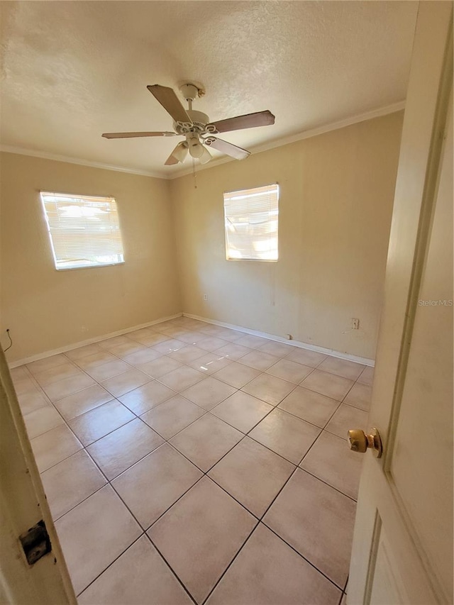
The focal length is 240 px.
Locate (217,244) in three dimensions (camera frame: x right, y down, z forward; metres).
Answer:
(-0.15, -0.91, 3.81)

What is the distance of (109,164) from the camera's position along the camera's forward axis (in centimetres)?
346

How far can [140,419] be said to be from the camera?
2.00 m

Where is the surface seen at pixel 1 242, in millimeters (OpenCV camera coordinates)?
(-2543, -679, 2740)

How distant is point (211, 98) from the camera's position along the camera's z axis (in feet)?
6.48

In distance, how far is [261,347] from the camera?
3.25 metres

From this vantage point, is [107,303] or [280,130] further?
[107,303]

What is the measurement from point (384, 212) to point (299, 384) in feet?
6.06

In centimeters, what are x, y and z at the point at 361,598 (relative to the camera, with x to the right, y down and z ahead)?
(40, 87, 72)

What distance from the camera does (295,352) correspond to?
10.0ft

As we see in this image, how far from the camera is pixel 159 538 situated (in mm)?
1180

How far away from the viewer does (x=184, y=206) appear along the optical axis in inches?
162

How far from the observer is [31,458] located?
1.36 ft

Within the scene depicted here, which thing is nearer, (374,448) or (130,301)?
(374,448)

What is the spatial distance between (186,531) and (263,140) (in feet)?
11.5

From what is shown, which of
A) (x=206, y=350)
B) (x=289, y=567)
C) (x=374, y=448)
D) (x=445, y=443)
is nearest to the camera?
(x=445, y=443)

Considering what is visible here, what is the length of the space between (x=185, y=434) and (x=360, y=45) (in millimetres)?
2816

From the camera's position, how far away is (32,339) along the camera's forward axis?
10.1 feet

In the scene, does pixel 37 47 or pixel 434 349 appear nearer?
pixel 434 349

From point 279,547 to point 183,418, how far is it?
41.7 inches

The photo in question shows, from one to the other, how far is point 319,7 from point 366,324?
2453 mm

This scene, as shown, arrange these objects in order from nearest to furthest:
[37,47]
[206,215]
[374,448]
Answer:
[374,448] → [37,47] → [206,215]

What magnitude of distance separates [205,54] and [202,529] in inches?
106
